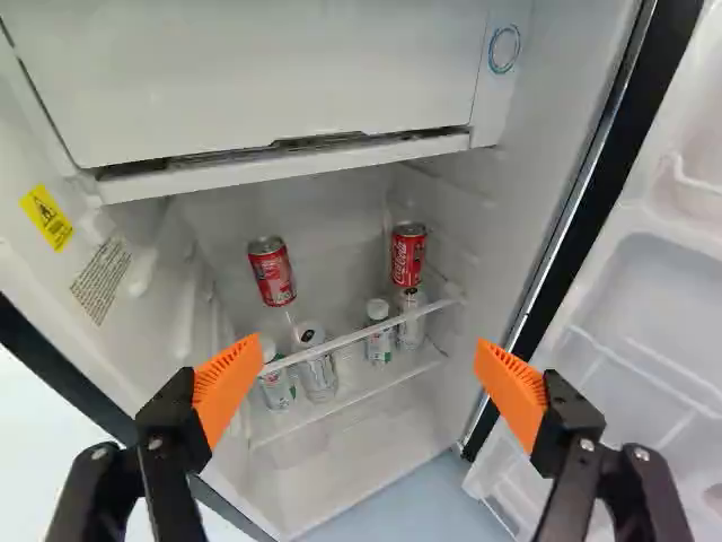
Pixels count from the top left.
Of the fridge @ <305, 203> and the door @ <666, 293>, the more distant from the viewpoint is the fridge.
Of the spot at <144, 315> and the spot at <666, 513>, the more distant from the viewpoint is the spot at <144, 315>.
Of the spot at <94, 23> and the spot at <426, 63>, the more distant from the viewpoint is the spot at <426, 63>.
